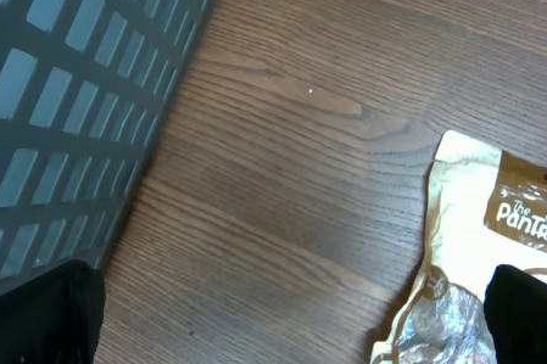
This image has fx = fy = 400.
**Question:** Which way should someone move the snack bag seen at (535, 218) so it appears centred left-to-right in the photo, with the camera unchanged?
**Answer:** left

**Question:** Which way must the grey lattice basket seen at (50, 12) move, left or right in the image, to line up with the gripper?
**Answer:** right

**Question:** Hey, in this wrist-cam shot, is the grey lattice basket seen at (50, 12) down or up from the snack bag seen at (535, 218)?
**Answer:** up

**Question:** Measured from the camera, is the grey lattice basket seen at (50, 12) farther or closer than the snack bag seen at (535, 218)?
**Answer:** closer

